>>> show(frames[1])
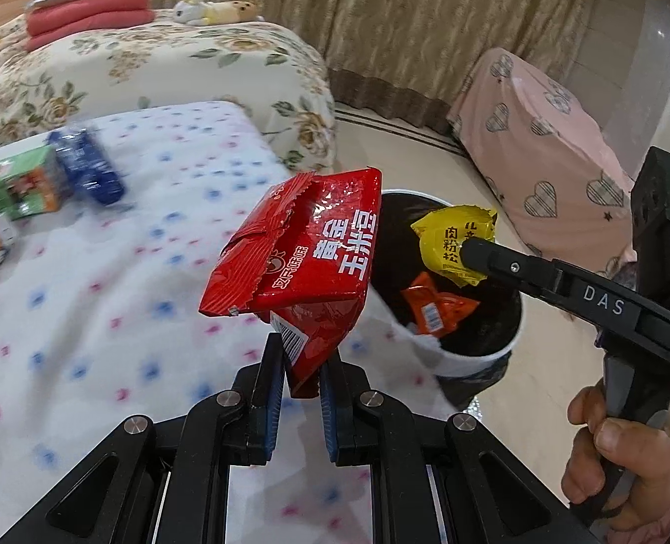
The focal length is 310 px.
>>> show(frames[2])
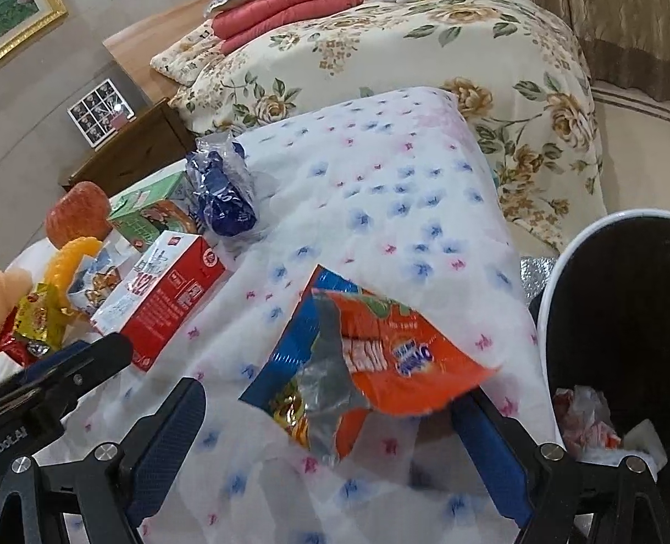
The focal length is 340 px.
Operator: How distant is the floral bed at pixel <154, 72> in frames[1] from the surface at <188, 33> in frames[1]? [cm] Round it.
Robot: ~22 cm
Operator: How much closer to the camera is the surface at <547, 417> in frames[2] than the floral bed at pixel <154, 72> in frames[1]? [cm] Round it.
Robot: 51 cm
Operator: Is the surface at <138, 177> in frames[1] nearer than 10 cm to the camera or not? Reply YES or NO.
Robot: NO
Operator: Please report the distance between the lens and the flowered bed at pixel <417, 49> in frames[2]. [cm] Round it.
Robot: ~66 cm
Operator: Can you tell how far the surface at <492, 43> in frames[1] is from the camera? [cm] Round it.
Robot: ~143 cm
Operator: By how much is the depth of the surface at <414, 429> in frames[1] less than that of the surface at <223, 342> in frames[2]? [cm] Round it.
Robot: 10 cm
